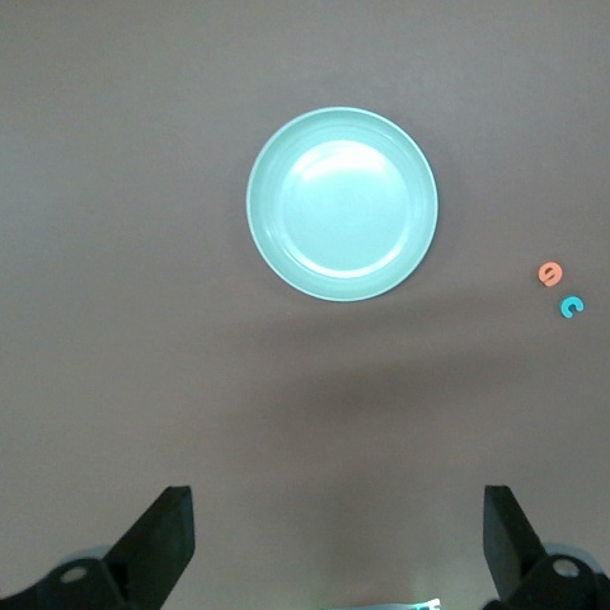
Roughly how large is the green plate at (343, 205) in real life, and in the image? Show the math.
Real span ~ 19.8 cm
Edges: (341, 107), (341, 301)
Span in the image = 301 - 107 = 194 px
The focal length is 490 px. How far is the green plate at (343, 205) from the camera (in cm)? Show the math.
Distance from the camera = focal length * real span / span in the image = 490 * 19.8 / 194 = 50.0 cm
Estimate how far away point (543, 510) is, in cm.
61.1
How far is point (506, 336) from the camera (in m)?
0.563
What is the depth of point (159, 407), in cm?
58.7
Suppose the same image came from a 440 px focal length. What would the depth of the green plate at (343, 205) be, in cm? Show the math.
Distance from the camera = focal length * real span / span in the image = 440 * 19.8 / 194 = 44.9 cm
